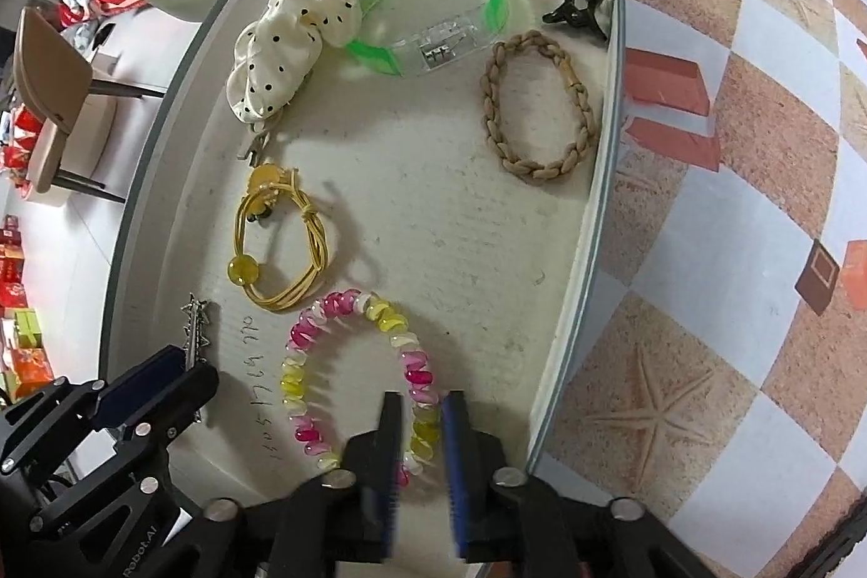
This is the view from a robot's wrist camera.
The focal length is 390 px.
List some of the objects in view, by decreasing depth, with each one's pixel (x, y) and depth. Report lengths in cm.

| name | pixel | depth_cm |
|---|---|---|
| silver hair clip | [253, 154] | 15.8 |
| yellow hair tie | [266, 181] | 14.9 |
| pink yellow beaded bracelet | [313, 322] | 13.9 |

